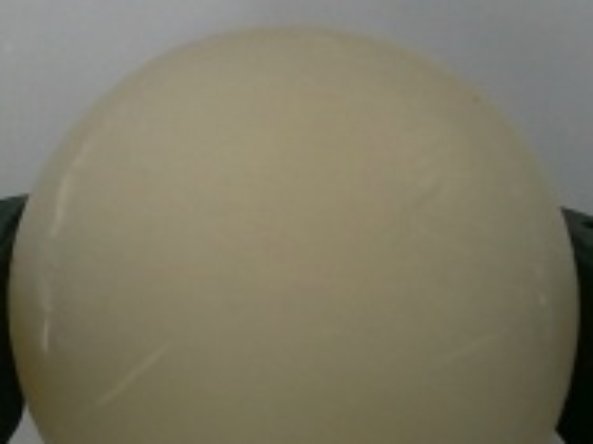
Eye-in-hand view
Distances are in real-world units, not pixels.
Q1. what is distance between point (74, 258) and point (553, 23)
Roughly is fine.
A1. roughly 86 mm

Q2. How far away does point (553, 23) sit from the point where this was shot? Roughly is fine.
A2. roughly 117 mm

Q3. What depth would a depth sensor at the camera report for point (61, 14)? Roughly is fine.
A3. roughly 109 mm

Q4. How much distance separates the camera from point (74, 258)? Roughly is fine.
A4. roughly 78 mm

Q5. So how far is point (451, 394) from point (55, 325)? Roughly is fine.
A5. roughly 47 mm

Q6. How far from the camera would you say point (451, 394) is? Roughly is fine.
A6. roughly 83 mm

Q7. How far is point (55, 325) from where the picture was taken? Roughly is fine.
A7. roughly 80 mm

